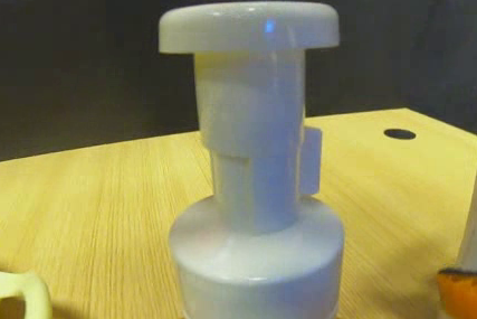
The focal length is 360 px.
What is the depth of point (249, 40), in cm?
6.4
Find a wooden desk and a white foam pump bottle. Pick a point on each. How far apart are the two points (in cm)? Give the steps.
Wooden desk: pixel (88, 212), depth ≈ 36.6 cm
White foam pump bottle: pixel (256, 290), depth ≈ 7.7 cm
Gap in the image plane ≈ 19.7 cm
Depth gap = 36.6 − 7.7 = 28.9 cm
Straight-line distance = √(gap in the image plane² + depth gap²) = √(19.7² + 28.9²) = 35.0 cm
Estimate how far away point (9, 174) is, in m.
0.447
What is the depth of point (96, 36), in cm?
42.7
